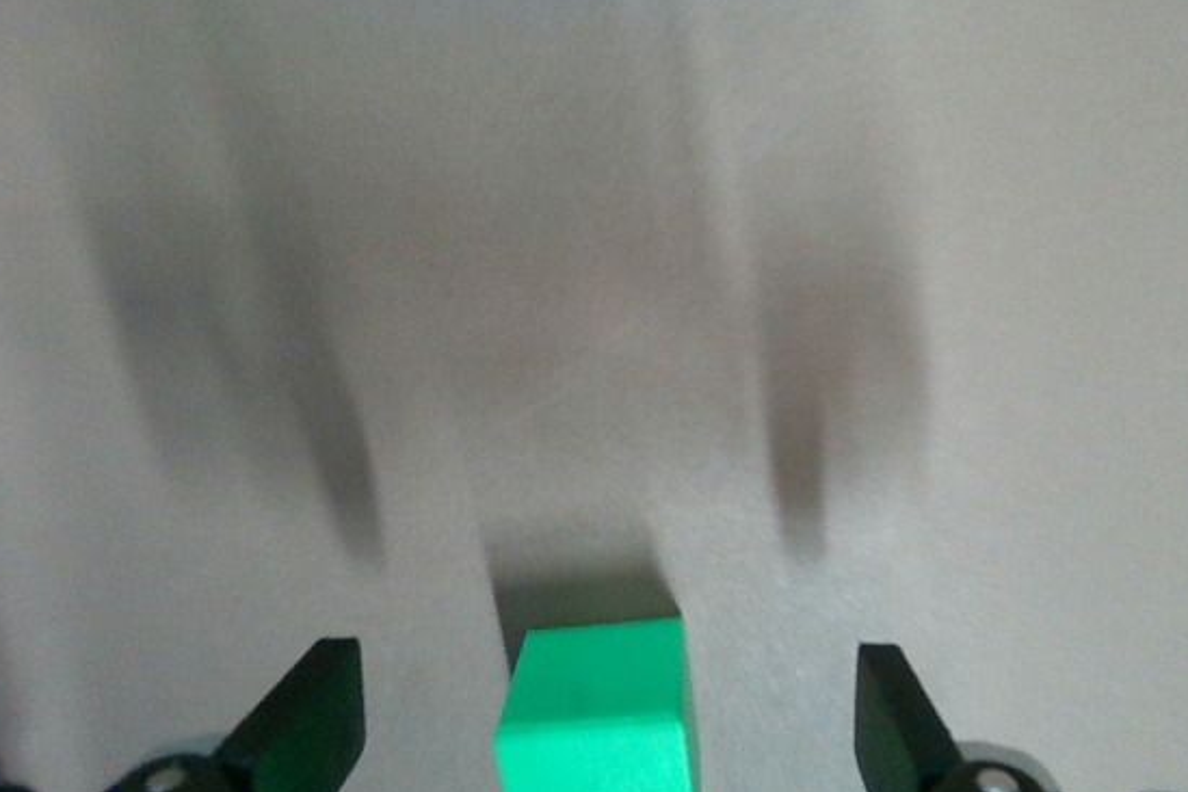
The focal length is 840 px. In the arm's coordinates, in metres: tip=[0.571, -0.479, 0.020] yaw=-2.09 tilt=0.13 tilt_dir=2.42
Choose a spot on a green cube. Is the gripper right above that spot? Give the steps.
Green cube: pixel (598, 749)
Where the gripper would land: (611, 696)
Gap right in the image ~ 0.000 m
Gap up in the image ~ 0.006 m (measured parallel to the ground, though from here the point appears below the landing spot)
Image right, in the arm's axes = (cos(yaw), sin(yaw)) = (cos(-2.09), sin(-2.09)) = (-0.496, -0.868)
Image up, in the arm's axes = (-sin(yaw), cos(yaw)) = (0.868, -0.496)
Move = gap right * image right + gap up * image up = 0.000 * (-0.496, -0.868) + 0.006 * (0.868, -0.496) = (0.005, -0.003) m
Goal = tip + move = (0.571, -0.479) + (0.005, -0.003) = (0.576, -0.482) m
Distance to move = sqrt(0.005**2 + (-0.003)**2) = 0.006 m
Lined up (within 0.02 m)? 0.006 < 0.02, so yes
